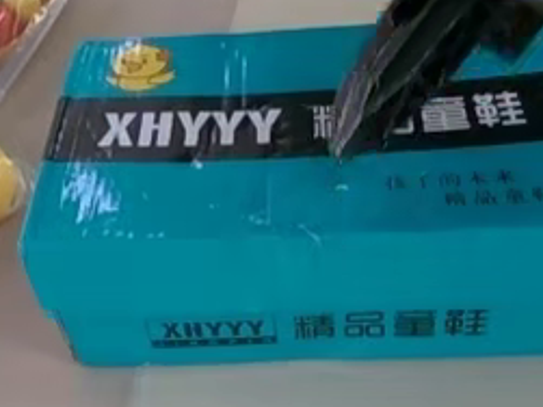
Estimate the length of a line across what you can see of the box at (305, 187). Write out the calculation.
Actual size ≈ 13.7 cm
Edge pixels: (302, 32), (309, 359)
Size in pixels = √((309 − 302)² + (359 − 32)²) = 327 px
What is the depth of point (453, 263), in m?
0.294
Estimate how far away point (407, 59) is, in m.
0.292
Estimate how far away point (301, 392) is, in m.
0.340
